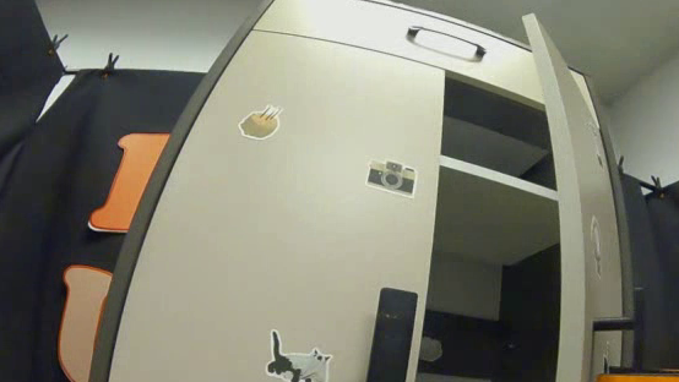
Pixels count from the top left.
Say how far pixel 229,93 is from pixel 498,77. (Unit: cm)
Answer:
35.4 centimetres
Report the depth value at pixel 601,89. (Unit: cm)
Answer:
239.1 centimetres
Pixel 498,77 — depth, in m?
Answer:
0.504 metres
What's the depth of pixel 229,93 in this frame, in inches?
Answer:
15.9 inches
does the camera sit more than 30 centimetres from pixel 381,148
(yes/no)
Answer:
yes
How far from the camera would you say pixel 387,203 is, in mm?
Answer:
362 millimetres
